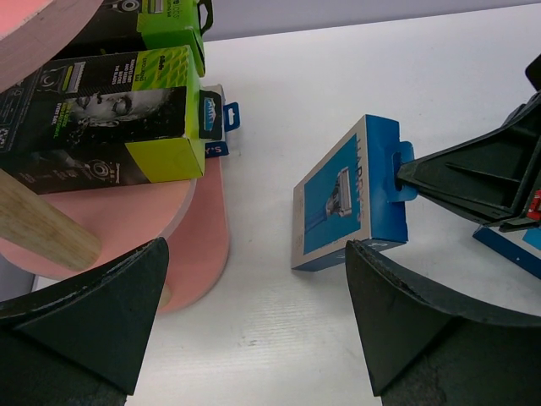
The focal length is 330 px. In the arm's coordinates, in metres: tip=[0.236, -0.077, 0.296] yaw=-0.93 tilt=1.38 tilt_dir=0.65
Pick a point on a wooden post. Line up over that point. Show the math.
Wooden post: pixel (32, 224)
Where the gripper would land: (278, 334)
Offset right in the picture ≈ -0.130 m
Offset up in the picture ≈ 0.022 m
Picture right, in the arm's axes = (cos(yaw), sin(yaw)) = (cos(-0.93), sin(-0.93)) = (0.598, -0.802)
Picture up, in the arm's axes = (-sin(yaw), cos(yaw)) = (0.802, 0.598)
Move = offset right × picture right + offset up × picture up = -0.130 × (0.598, -0.802) + 0.022 × (0.802, 0.598) = (-0.060, 0.117) m
Goal = tip + move = (0.236, -0.077) + (-0.060, 0.117) = (0.176, 0.040) m
Distance to move = √((-0.060)² + 0.117²) = 0.131 m
Lined up before moving (within 0.02 m)? 0.131 ≥ 0.02, so no
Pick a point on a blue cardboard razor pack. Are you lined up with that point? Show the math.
Blue cardboard razor pack: pixel (221, 117)
Where the gripper would land: (278, 334)
Offset right in the picture ≈ -0.041 m
Offset up in the picture ≈ 0.143 m
Picture right, in the arm's axes = (cos(yaw), sin(yaw)) = (cos(-0.93), sin(-0.93)) = (0.598, -0.802)
Picture up, in the arm's axes = (-sin(yaw), cos(yaw)) = (0.802, 0.598)
Move = offset right × picture right + offset up × picture up = -0.041 × (0.598, -0.802) + 0.143 × (0.802, 0.598) = (0.090, 0.118) m
Goal = tip + move = (0.236, -0.077) + (0.090, 0.118) = (0.326, 0.041) m
Distance to move = √(0.090² + 0.118²) = 0.148 m
Lined up (within 0.02 m)? 0.148 ≥ 0.02, so no
